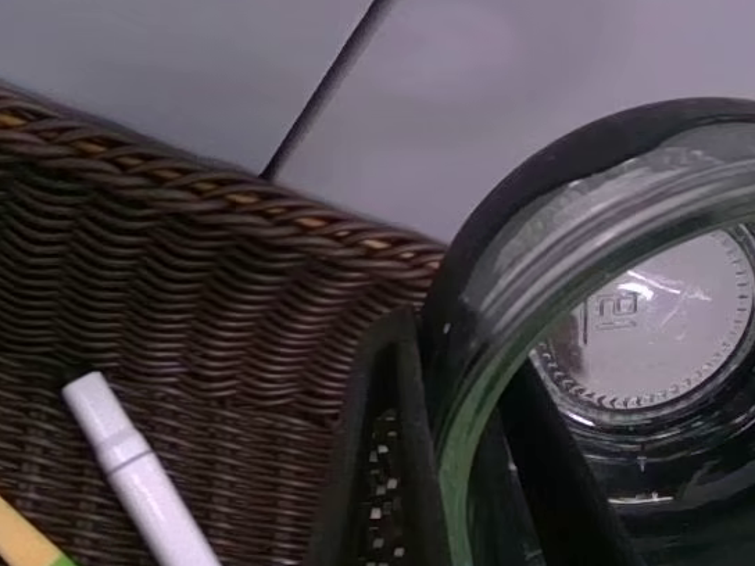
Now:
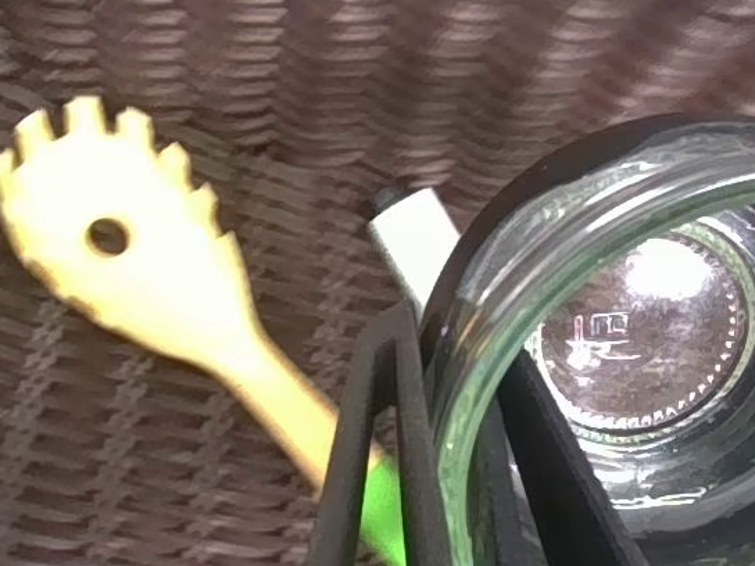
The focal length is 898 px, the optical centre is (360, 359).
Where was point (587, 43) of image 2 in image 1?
[191, 279]
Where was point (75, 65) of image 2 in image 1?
out of view
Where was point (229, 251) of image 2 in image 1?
out of view
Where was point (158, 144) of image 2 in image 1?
out of view
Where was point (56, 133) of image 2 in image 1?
out of view
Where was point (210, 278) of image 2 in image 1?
out of view
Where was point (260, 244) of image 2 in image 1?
out of view
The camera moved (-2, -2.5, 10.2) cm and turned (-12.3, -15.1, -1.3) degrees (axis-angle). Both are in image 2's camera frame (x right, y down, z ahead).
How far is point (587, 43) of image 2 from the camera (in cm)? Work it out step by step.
Same point in image 1: (191, 279)
Lens distortion: small
Corrected for the turn = (191, 279) rotated by (12.3, 15.1, 1.3) degrees = (433, 78)
Shift in x = 433 - 587 = -154 px
Pixels from centre = 433 - 360 = 73 px
Depth = (focal length × move right - pixels from centre × move ahead) / shift = (898 × (-2) - 73 × 10.2) / (-154) = (-1796 - 744.6) / (-154) = -2540.6 / (-154) = 16.5 cm
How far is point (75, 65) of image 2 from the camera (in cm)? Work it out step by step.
Same point in image 1: out of view, so can't triangulate
Depth by eye ≈ 19.9 cm
